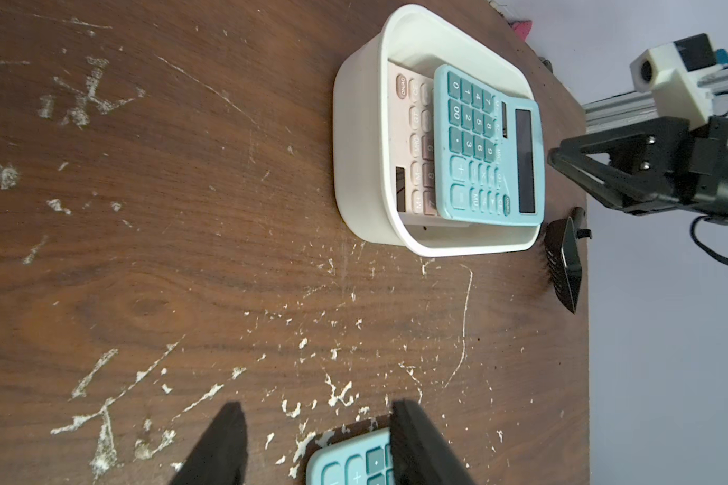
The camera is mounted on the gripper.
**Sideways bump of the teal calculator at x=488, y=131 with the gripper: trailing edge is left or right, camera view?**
Left

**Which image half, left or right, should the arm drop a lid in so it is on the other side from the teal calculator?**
Left

